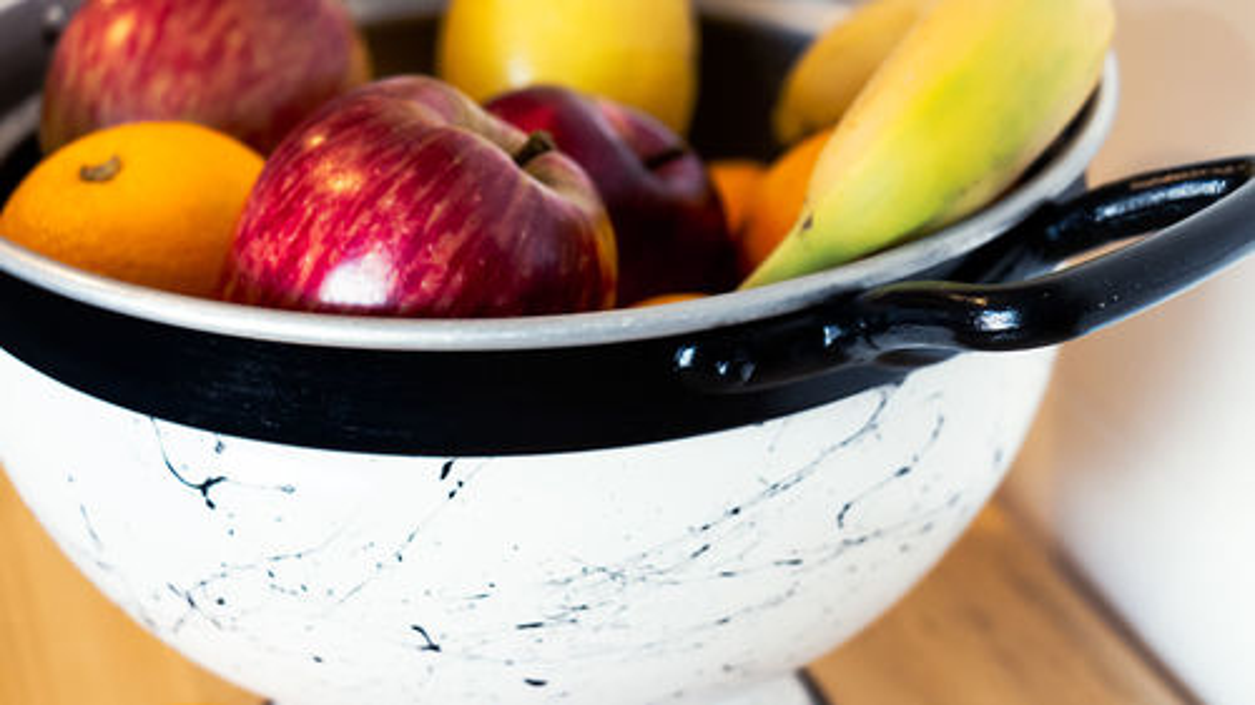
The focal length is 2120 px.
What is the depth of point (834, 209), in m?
0.45
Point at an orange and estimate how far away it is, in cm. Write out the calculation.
Location: (779, 201)
Opposite edges: (741, 269), (829, 129)
Span in pixels = √((829 - 741)² + (269 - 129)²) = 165 px
Actual span ≈ 4.2 cm
Distance from the camera = focal length · actual span / span in pixels = 2120 · 4.2 / 165 = 54.0 cm
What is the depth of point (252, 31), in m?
0.54
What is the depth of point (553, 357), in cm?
40.9
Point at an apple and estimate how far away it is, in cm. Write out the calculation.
Location: (420, 217)
Opposite edges: (249, 206), (611, 232)
Span in pixels = √((611 - 249)² + (232 - 206)²) = 363 px
Actual span ≈ 7.7 cm
Distance from the camera = focal length · actual span / span in pixels = 2120 · 7.7 / 363 = 45.0 cm
